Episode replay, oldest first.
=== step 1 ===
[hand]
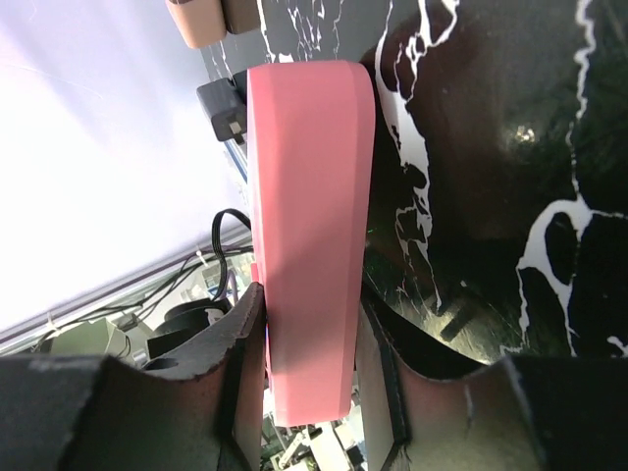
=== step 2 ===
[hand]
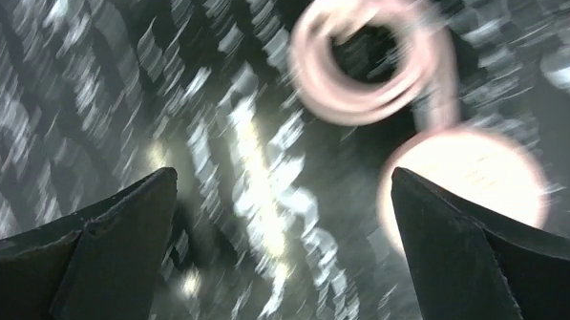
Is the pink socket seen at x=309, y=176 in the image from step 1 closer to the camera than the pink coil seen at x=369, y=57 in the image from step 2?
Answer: yes
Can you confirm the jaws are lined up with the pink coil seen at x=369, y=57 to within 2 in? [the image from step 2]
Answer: no
